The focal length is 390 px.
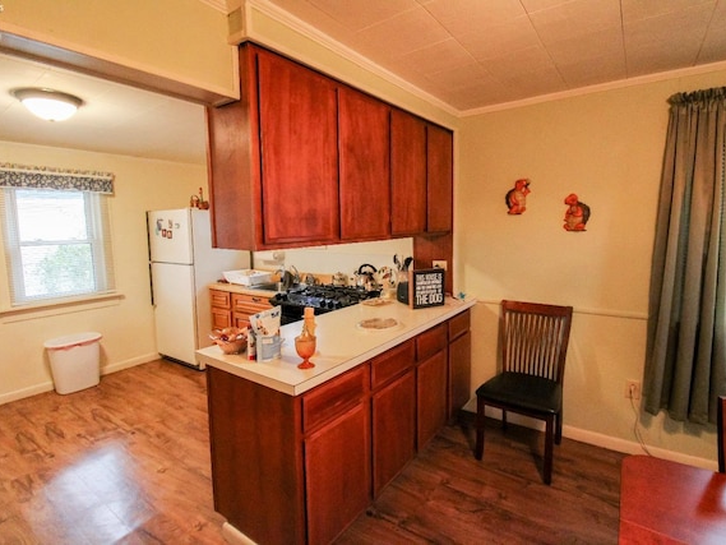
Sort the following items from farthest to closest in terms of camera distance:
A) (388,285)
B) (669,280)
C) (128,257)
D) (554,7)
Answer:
1. (128,257)
2. (388,285)
3. (669,280)
4. (554,7)

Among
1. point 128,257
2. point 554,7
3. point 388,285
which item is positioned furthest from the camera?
point 128,257

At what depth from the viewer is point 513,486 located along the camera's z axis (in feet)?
7.43

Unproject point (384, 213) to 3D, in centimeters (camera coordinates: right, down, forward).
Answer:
(13, -35, 232)

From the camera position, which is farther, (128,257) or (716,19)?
(128,257)

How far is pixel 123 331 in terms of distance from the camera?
14.0ft

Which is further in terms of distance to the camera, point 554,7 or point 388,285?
point 388,285

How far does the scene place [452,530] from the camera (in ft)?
6.41

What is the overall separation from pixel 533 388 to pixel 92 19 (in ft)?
8.93

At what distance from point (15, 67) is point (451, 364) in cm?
297

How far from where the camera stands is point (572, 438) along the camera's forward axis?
2753mm

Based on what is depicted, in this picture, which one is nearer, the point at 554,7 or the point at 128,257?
the point at 554,7

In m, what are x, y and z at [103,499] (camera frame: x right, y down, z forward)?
(-1.47, 1.29, 2.22)

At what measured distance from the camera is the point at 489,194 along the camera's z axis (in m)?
2.97

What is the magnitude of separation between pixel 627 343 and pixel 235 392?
2421 mm

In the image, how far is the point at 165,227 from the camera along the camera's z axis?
416 centimetres

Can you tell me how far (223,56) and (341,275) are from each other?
233cm

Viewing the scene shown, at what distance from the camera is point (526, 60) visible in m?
2.08

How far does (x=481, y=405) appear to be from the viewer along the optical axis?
2476 millimetres

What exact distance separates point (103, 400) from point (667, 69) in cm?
485

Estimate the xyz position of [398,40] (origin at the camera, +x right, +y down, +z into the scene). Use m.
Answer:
(0.16, -1.08, 1.81)

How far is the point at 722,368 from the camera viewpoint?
7.04 feet

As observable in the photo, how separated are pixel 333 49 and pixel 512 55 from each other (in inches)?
36.3
